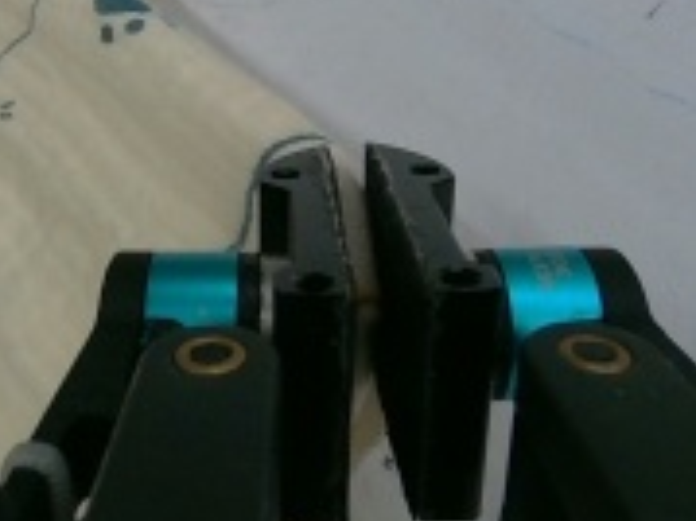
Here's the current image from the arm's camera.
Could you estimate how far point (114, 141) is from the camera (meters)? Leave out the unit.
0.157
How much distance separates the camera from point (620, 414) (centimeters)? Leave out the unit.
6.5
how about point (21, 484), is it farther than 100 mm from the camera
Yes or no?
No.
